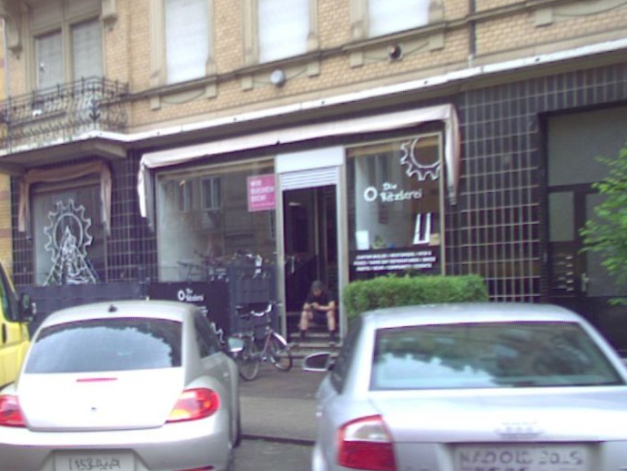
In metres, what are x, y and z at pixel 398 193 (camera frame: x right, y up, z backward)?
(1.40, 0.70, -16.84)

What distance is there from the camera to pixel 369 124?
15.1 meters

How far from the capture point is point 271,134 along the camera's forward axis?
16014 mm

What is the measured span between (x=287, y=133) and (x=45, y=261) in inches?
262

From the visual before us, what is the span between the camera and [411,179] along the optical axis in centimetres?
1739

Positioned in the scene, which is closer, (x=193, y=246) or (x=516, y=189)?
(x=516, y=189)

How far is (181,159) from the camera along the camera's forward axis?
16.8m

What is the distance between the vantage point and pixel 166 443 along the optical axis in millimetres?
5621

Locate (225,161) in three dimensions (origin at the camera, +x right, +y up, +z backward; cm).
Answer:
(-162, 129, -1656)

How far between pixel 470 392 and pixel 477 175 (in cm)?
1028

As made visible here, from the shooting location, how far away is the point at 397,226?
16786 millimetres

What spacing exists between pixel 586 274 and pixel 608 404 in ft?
32.8

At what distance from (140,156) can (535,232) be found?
7532mm

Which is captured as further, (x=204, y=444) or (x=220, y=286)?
(x=220, y=286)

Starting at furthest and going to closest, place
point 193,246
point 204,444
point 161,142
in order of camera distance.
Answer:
point 193,246
point 161,142
point 204,444

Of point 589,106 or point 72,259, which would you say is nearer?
point 589,106

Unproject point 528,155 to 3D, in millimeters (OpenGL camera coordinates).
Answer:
(2910, 1061, -13889)

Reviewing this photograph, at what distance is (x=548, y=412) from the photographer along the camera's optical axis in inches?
157

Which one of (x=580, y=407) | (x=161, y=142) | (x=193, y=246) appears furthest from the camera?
(x=193, y=246)

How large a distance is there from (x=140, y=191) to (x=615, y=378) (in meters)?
14.0

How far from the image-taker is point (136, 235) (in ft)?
57.5

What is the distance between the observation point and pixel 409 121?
14747 mm

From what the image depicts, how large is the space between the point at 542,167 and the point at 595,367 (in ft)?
32.9
